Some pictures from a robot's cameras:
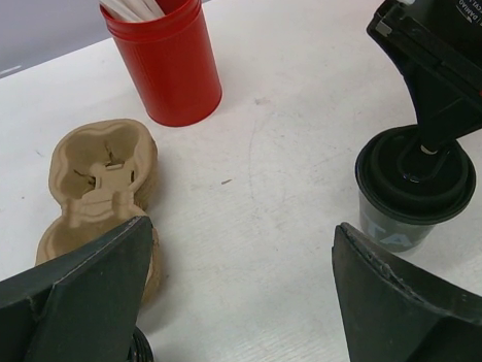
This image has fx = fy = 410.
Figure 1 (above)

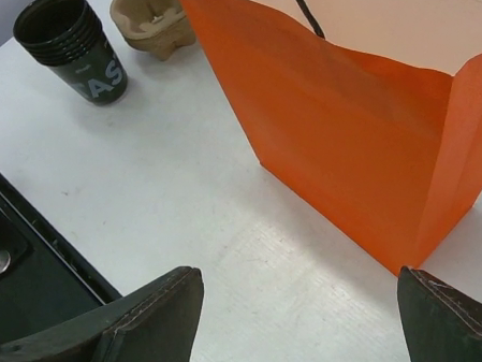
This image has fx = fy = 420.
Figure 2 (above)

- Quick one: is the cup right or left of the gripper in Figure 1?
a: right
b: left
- b
